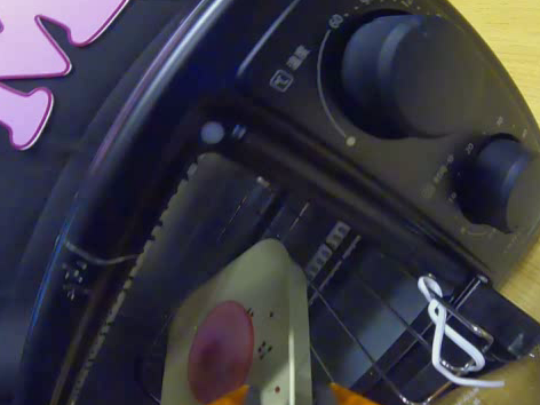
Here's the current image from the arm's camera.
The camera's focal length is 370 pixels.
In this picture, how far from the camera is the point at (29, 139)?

Approx. 526 mm.

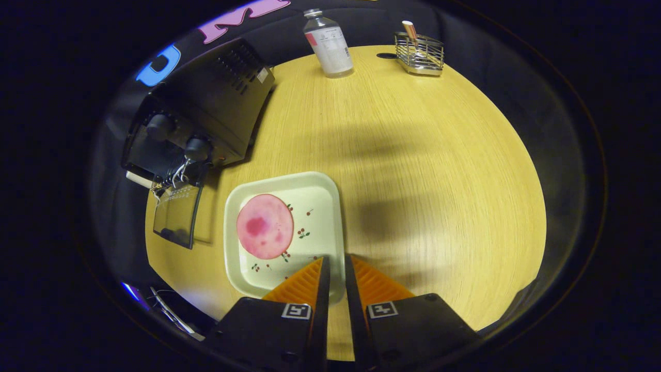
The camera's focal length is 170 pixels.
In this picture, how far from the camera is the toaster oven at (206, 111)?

Approx. 131 mm.

